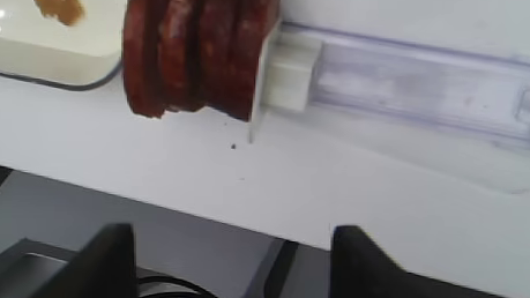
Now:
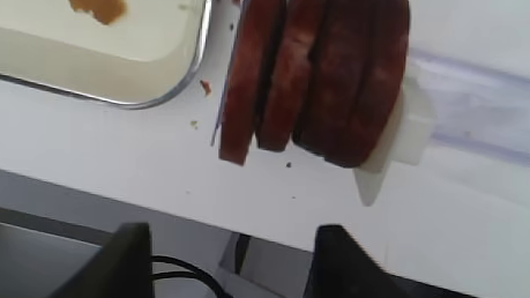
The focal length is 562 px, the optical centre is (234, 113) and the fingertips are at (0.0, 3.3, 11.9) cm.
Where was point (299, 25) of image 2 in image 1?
out of view
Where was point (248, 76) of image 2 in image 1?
[136, 31]
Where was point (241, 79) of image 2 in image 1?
[132, 34]
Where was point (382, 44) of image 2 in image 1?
[248, 1]
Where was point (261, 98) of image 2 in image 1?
[151, 51]
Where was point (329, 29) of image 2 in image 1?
out of view
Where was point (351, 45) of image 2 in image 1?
[223, 4]
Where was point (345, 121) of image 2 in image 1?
[226, 69]
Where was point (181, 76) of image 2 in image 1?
[118, 58]
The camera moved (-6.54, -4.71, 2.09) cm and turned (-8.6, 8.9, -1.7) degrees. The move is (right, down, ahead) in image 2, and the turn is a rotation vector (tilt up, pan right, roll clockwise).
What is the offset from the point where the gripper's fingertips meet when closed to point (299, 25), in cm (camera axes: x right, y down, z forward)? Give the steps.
Match in image 1: out of view, so can't triangulate
Depth ~ 15.9 cm
Right of the camera = (x - centre x) * depth / focal length = (299 - 234) * 15.9 / 562 = 1.8 cm
Down from the camera = (y - centre y) * depth / focal length = (25 - 113) * 15.9 / 562 = -2.5 cm
From the fingertips = (right, down, depth) - fingertips = (1.8, -2.5, 15.9) - (0.0, 3.3, 11.9) = (1.8, -5.8, 4.0) cm
Is that point where the fingertips would close? no
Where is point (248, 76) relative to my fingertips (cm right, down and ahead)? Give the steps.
Match in image 1: (136, 31)
Lens distortion: small
Corrected for the turn = (136, 31) rotated by (8.6, -8.9, 1.7) degrees = (41, -68)
Shift in x = 41 - 248 = -207 px
Pixels from centre = 41 - 234 = -193 px
Depth = (focal length * move right - pixels from centre * move ahead) / shift = (562 * (-6.54) - (-193) * 2.09) / (-207) = (-3675.48 - (-403.37)) / (-207) = -3272.11 / (-207) = 15.8 cm
Right of the camera = (x - centre x) * depth / focal length = (248 - 234) * 15.8 / 562 = 0.4 cm
Down from the camera = (y - centre y) * depth / focal length = (76 - 113) * 15.8 / 562 = -1.0 cm
From the fingertips = (right, down, depth) - fingertips = (0.4, -1.0, 15.8) - (0.0, 3.3, 11.9) = (0.4, -4.3, 3.9) cm
Is that point where the fingertips would close? no
